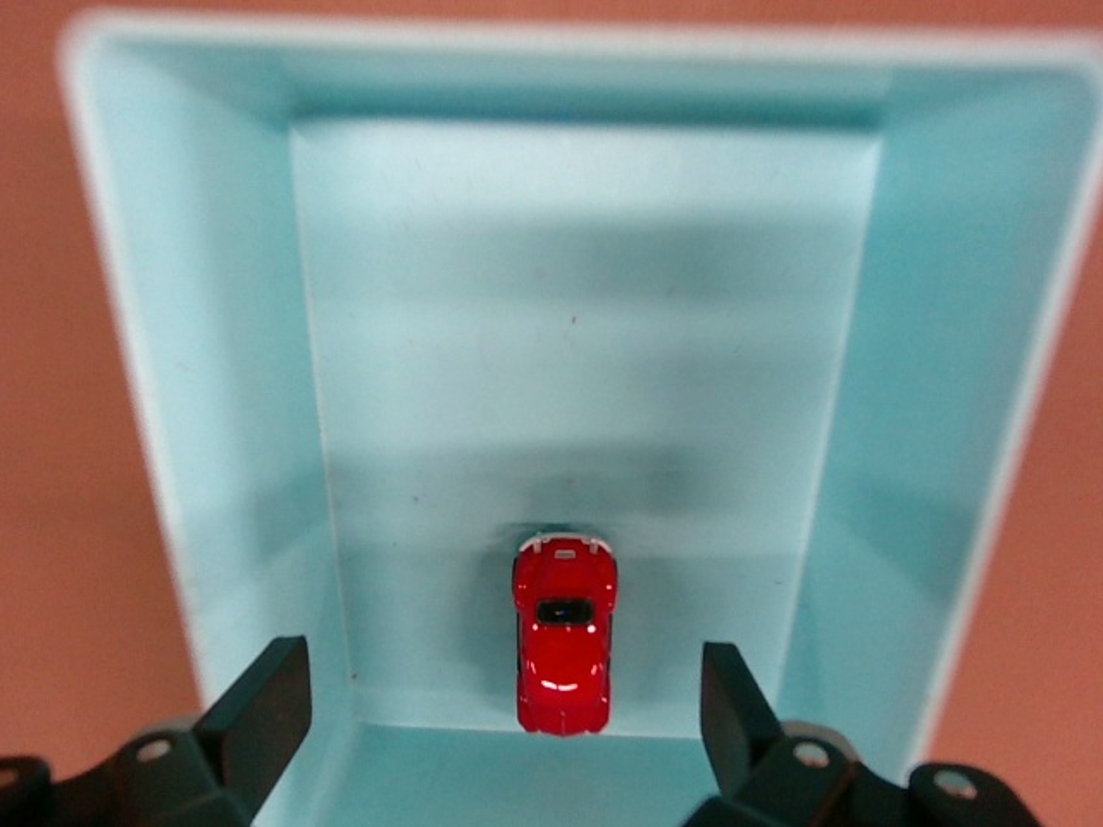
The toy — depth (cm)? Number only. Answer: 27.7
Please work out how wide the toy is. Measure in cm. Number only. Answer: 4.0
The length of the toy is what (cm)? Number only. Answer: 8.8
